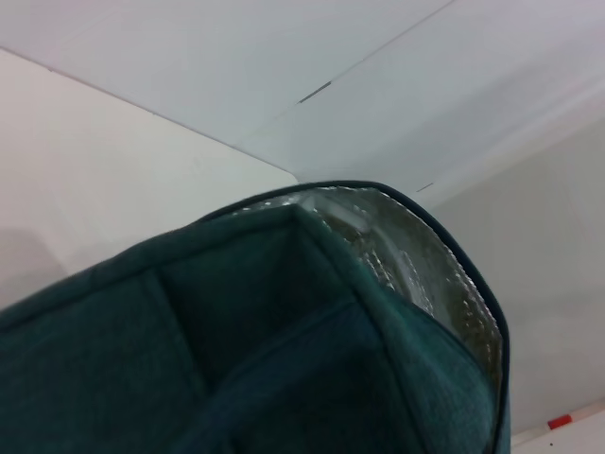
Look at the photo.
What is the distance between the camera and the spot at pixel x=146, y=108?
It's roughly 54.3 centimetres from the lens.
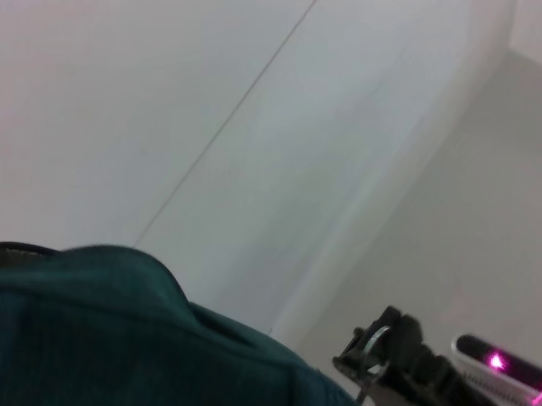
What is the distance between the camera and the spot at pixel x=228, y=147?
It's roughly 76.4 centimetres from the lens.
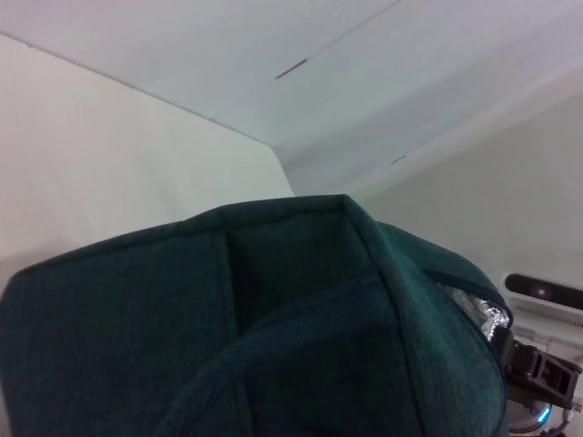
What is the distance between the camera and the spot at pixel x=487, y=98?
It's roughly 107.8 centimetres from the lens.
